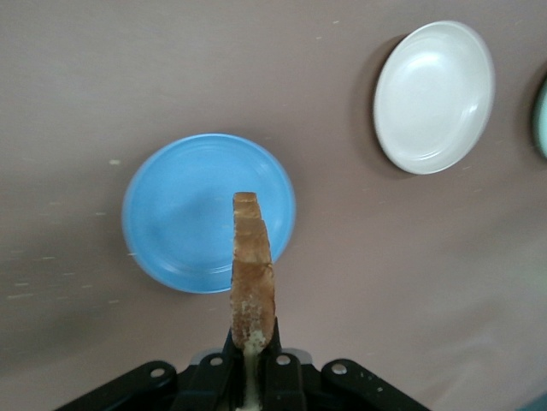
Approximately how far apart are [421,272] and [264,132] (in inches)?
14.65

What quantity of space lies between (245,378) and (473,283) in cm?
64.0

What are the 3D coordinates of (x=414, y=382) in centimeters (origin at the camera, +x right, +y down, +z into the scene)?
(27.2, 34.1, 64.8)

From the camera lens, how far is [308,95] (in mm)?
413

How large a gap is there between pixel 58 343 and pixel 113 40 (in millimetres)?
354

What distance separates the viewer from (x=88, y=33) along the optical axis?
0.322m

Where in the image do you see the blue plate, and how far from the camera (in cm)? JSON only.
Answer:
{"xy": [180, 215], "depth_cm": 39.8}

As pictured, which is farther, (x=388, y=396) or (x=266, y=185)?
(x=266, y=185)

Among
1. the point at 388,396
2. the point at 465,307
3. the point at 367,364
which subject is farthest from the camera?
the point at 465,307

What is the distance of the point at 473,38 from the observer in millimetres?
443

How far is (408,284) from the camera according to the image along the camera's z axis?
56.8cm

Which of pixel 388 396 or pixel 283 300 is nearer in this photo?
pixel 388 396

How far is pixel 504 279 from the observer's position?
65.1cm

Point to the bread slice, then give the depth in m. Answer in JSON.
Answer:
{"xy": [252, 274], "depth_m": 0.127}

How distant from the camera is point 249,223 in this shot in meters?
0.161

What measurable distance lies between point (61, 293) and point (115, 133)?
19.8 centimetres

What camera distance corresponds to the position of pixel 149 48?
0.343 meters

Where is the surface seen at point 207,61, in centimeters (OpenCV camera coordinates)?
(-7.6, -16.3, 36.4)

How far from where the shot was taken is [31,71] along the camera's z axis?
31.6cm
